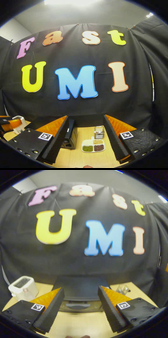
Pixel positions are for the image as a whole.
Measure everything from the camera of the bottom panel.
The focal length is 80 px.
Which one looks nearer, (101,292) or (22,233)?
(101,292)

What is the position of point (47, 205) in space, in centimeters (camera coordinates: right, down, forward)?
(-34.9, -55.0, 52.7)

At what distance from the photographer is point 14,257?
0.538m

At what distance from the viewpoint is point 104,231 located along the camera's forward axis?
60.6cm

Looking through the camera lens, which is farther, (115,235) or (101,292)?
(115,235)

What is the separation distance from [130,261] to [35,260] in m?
0.951

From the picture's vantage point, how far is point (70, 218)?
0.569 metres

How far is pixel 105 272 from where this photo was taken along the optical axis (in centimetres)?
67.3

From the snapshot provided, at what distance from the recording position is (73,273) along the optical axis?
25.48 inches

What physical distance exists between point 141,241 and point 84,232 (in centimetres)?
65.3

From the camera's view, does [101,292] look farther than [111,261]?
No

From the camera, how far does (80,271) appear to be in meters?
0.649

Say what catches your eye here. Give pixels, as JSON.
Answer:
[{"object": "dark electric oven", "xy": [78, 297]}, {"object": "wooden table", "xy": [78, 324]}, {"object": "white toaster", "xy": [23, 287]}]

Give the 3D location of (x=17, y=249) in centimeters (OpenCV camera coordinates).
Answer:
(-67.7, -5.9, 52.9)

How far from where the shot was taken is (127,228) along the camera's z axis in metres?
0.621

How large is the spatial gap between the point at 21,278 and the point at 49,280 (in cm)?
31.8

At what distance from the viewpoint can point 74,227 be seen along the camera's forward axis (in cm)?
59.0

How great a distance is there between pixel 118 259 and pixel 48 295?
2.238 feet
